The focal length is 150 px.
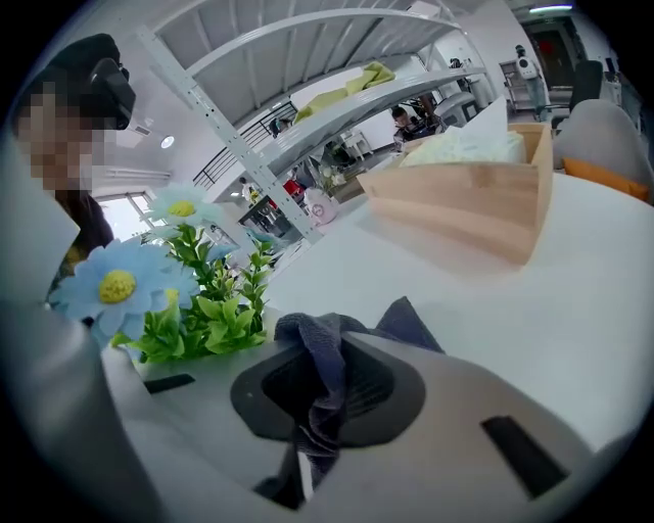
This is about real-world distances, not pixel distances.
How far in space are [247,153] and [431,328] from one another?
531 millimetres

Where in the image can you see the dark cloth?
(317, 351)

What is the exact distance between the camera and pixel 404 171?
0.461 feet

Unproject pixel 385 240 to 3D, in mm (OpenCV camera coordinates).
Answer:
(76, -25, 213)

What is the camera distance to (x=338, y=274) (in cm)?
22.7

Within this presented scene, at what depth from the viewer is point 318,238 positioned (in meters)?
0.51

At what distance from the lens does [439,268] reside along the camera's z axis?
13.1 centimetres

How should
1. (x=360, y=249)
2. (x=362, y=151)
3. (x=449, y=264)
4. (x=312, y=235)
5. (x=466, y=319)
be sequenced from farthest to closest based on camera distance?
(x=362, y=151) → (x=312, y=235) → (x=360, y=249) → (x=449, y=264) → (x=466, y=319)

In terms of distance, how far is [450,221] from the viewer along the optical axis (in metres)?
0.13

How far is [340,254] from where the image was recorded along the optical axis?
0.26 metres

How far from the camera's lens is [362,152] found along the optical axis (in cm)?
383.1

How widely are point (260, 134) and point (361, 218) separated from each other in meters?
7.49

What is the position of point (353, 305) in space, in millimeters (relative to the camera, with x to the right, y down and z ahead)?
(23, 54, 168)

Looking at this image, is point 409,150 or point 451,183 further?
point 409,150

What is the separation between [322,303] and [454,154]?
226mm

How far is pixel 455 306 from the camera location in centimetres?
10.0

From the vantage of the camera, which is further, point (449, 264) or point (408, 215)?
point (408, 215)

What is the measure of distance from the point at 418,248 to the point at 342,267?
0.11m
